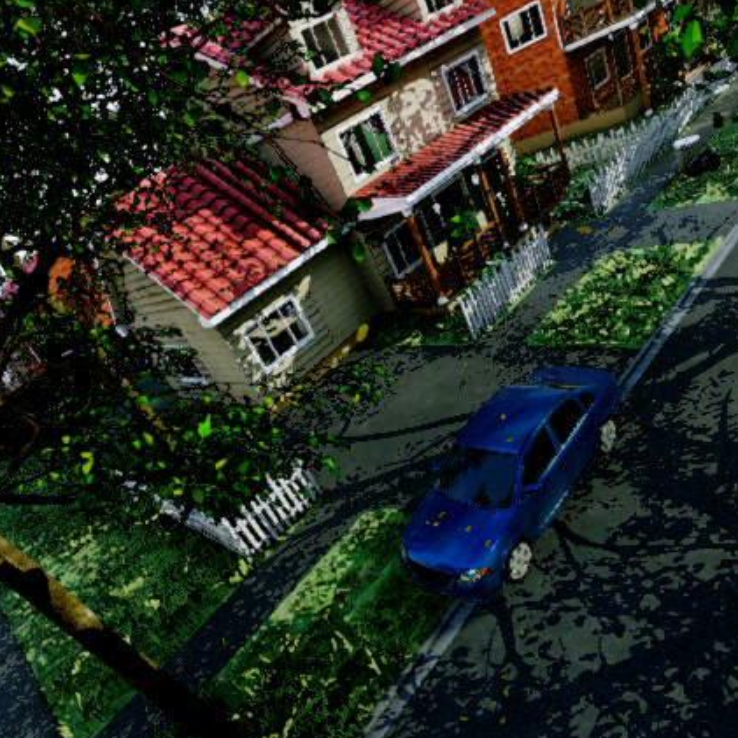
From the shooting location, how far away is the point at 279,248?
1555cm

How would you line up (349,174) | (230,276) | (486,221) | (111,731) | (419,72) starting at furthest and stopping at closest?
(486,221) → (419,72) → (349,174) → (230,276) → (111,731)

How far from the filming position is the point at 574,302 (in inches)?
547

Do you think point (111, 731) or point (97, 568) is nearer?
point (111, 731)

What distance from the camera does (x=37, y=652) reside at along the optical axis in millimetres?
10723

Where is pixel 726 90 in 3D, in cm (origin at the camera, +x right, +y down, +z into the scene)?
(1413, -1082, 2424)

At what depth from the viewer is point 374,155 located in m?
20.7

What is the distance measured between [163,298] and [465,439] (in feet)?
34.5

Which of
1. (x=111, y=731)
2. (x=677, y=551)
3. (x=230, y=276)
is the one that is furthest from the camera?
(x=230, y=276)

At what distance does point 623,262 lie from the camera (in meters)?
14.7

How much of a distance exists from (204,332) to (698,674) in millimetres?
13132

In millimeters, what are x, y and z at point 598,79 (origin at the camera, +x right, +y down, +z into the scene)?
(11227, -13932, 29970)

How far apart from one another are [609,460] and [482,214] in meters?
13.1

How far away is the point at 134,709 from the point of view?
829cm

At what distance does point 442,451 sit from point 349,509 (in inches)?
83.8

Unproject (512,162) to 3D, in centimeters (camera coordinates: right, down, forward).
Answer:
(507, -717, 2120)

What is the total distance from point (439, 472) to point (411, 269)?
406 inches

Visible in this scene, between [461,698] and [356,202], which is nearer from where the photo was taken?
[356,202]

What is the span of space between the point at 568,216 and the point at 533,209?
1.40 m

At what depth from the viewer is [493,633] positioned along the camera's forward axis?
695 cm

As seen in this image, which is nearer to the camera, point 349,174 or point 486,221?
point 349,174

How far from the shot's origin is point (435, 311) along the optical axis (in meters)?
16.5

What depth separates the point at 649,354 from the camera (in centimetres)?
1095
